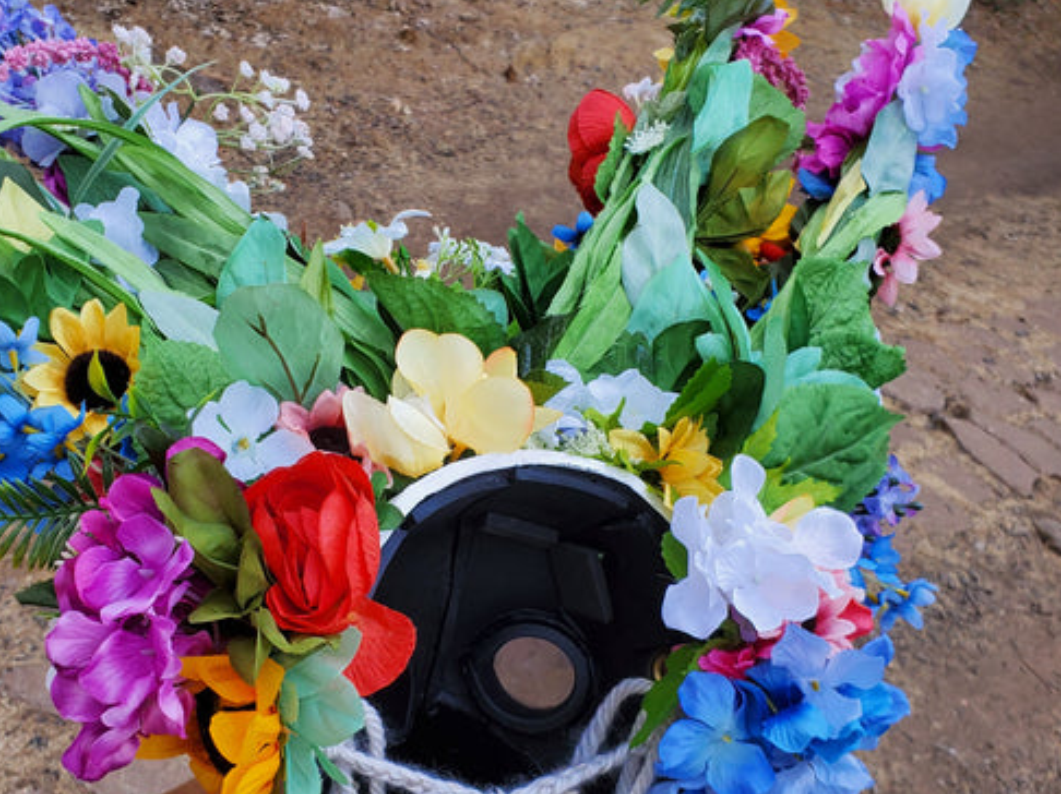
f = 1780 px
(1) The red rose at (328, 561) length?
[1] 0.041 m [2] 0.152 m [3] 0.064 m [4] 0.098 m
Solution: [4] 0.098 m
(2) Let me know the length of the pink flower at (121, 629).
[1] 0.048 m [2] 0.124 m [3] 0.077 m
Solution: [2] 0.124 m
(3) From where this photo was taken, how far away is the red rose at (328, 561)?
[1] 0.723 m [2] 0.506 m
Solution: [1] 0.723 m
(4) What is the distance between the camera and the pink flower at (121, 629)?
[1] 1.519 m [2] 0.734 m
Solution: [2] 0.734 m
